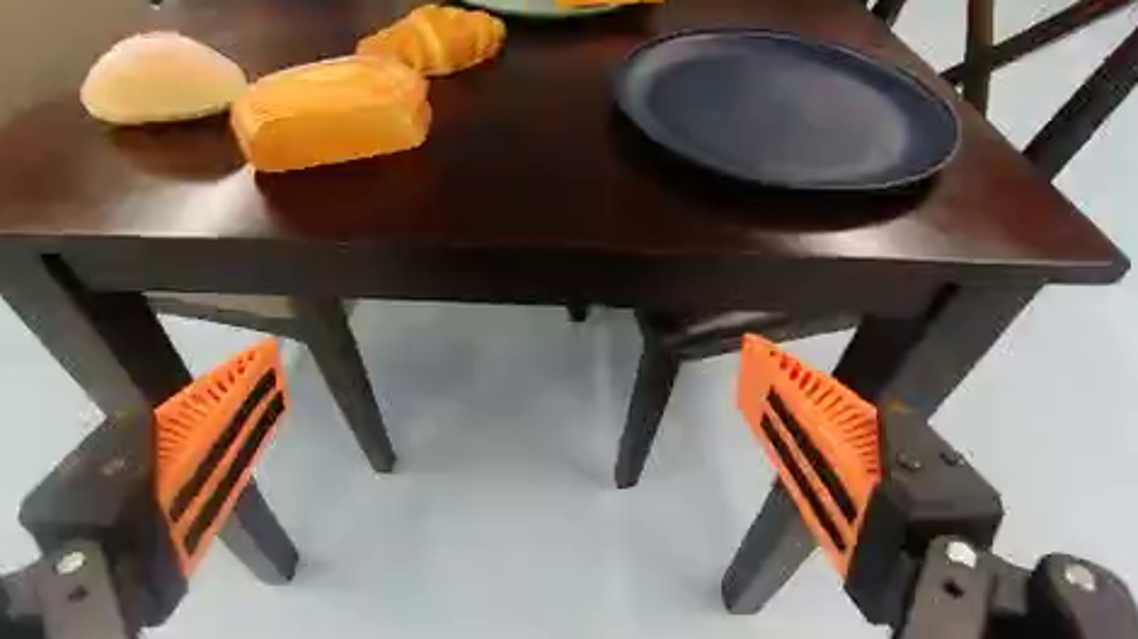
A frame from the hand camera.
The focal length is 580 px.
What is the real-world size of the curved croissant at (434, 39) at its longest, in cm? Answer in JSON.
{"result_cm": 12.8}
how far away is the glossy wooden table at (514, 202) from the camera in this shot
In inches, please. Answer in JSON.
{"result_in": 14.8}
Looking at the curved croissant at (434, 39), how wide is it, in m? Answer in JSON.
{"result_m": 0.066}
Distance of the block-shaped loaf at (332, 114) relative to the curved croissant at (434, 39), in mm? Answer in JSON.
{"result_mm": 156}
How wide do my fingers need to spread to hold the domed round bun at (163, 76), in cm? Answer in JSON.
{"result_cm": 6.5}
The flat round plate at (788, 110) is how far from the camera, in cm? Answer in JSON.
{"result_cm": 45.8}
